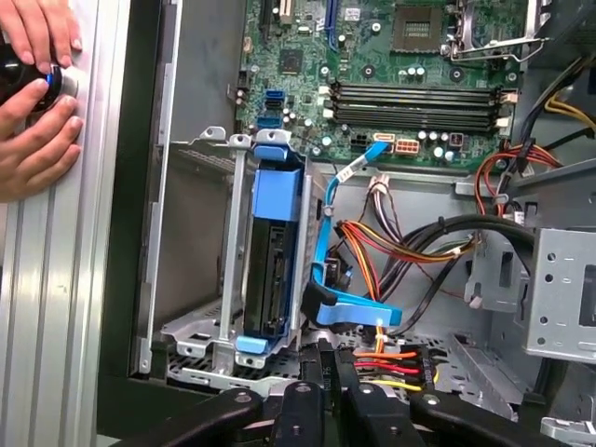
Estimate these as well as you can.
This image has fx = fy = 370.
Which one's further back, the point at 84,402 or the disk at 272,270? Answer: The point at 84,402
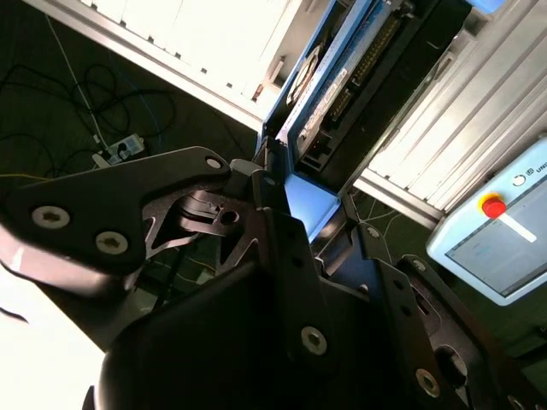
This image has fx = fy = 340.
Which one's further back, the point at 56,262 or the point at 513,43? Answer: The point at 513,43
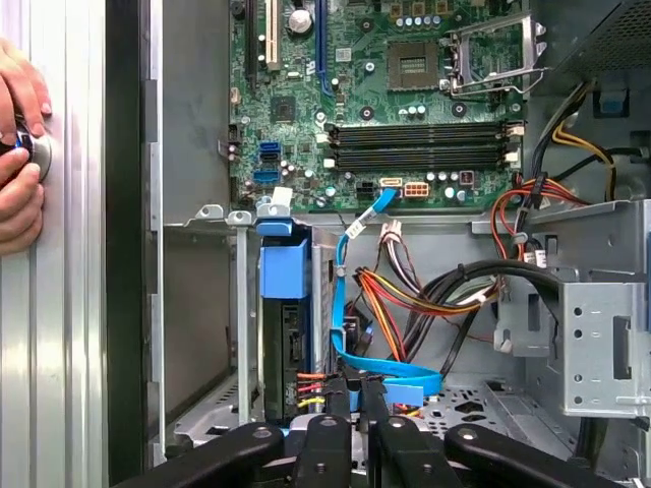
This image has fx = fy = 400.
Which one's further back, the disk at 283,341 or the point at 607,144? Answer: The point at 607,144
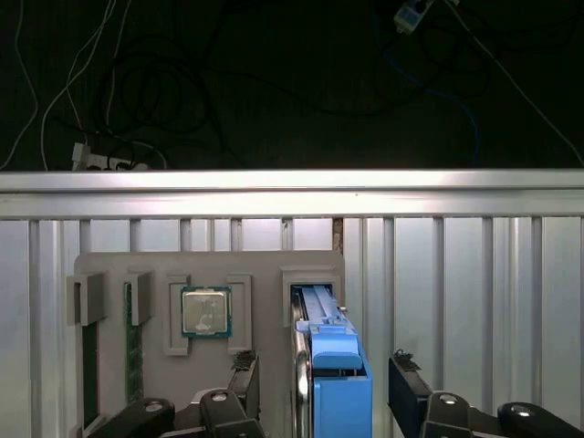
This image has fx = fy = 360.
Which one's further back, the processor chip at 204,312 or the disk at 336,379? Answer: The processor chip
